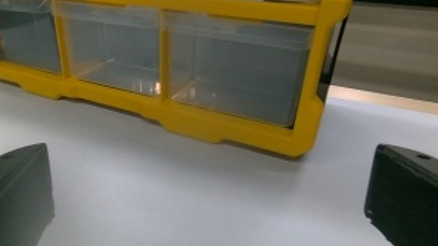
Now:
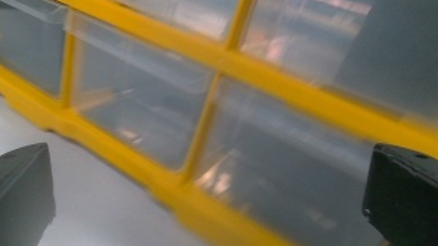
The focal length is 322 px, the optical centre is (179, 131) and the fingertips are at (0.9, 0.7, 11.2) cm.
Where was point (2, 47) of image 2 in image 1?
[8, 51]
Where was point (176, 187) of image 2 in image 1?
[159, 104]
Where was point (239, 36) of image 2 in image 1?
out of view
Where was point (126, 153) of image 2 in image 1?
[119, 94]
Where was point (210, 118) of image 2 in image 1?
[166, 43]
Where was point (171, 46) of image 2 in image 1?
[125, 2]
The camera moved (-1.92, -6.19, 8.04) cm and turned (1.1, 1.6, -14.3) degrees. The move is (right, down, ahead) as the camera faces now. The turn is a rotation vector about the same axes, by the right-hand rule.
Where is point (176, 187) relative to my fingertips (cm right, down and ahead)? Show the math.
Same point in image 1: (159, 104)
Lens distortion: small
Corrected for the turn = (159, 104) rotated by (-1.1, -1.6, 14.3) degrees = (157, 105)
Disparity in y = 105 − 187 = -82 px
Pixels from centre = 105 − 131 = -26 px
Depth = (focal length × move down − pixels from centre × move ahead) / disparity = (322 × (-6.19) − (-26) × 8.04) / (-82) = (-1993.18 − (-209.04)) / (-82) = -1784.14 / (-82) = 21.8 cm
Right of the camera = (x − centre x) × depth / focal length = (176 − 179) × 21.8 / 322 = -0.2 cm
Down from the camera = (y − centre y) × depth / focal length = (187 − 131) × 21.8 / 322 = 3.8 cm
From the fingertips = (right, down, depth) − fingertips = (-0.2, 3.8, 21.8) − (0.9, 0.7, 11.2) = (-1.1, 3.1, 10.6) cm
Between the fingers? no
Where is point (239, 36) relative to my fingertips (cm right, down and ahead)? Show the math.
Same point in image 1: out of view, so can't triangulate
Depth ≈ 17.2 cm
Right of the camera = (x − centre x) × depth / focal length = (239 − 179) × 17.2 / 322 = 3.2 cm
Down from the camera = (y − centre y) × depth / focal length = (36 − 131) × 17.2 / 322 = -5.1 cm
From the fingertips = (right, down, depth) − fingertips = (3.2, -5.1, 17.2) − (0.9, 0.7, 11.2) = (2.3, -5.8, 6.0) cm
Between the fingers? no
